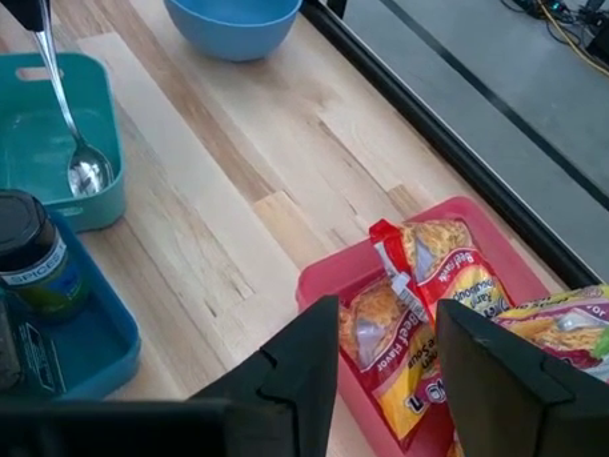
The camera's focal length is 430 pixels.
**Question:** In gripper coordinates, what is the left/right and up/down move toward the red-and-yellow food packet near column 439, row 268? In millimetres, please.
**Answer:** right by 56 mm, down by 77 mm

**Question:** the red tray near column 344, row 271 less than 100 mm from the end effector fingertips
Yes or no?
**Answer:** no

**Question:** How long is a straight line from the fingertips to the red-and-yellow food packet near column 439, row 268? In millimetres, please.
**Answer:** 222 mm

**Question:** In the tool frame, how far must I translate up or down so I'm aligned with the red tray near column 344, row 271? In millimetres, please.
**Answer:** down by 85 mm

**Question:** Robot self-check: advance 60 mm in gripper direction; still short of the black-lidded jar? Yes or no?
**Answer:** yes

